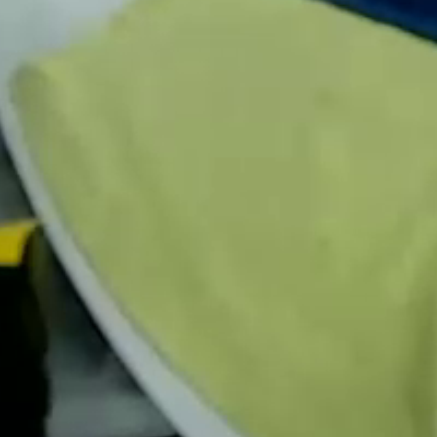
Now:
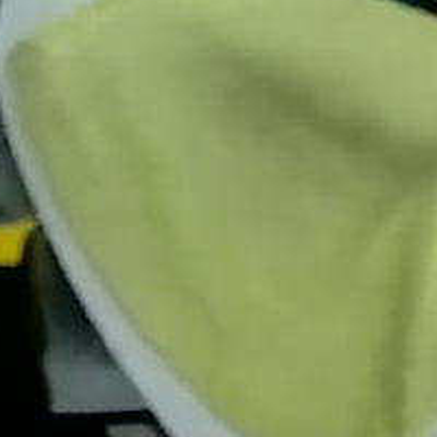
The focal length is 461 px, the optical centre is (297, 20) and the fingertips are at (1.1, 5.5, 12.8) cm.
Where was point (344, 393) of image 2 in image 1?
[368, 408]
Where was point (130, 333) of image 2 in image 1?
[147, 350]
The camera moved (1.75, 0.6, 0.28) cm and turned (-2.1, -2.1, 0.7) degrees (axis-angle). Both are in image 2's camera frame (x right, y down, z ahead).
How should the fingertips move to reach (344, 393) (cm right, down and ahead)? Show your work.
In image 1: (368, 408)
Lens distortion: too large to triangulate
Estimated depth ≈ 12.6 cm
Right of the camera ≈ 1.7 cm
Down from the camera ≈ 13.5 cm
Offset = (right, down, depth) - fingertips = (1.7, 13.5, 12.6) - (1.1, 5.5, 12.8) = (0.6, 8.0, -0.2) cm
Between the fingers? no
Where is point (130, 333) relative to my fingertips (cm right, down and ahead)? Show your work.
In image 1: (147, 350)
Lens distortion: too large to triangulate
Estimated depth ≈ 15.5 cm
Right of the camera ≈ -7.2 cm
Down from the camera ≈ 13.4 cm
Offset = (right, down, depth) - fingertips = (-7.2, 13.4, 15.5) - (1.1, 5.5, 12.8) = (-8.3, 7.9, 2.7) cm
Between the fingers? no
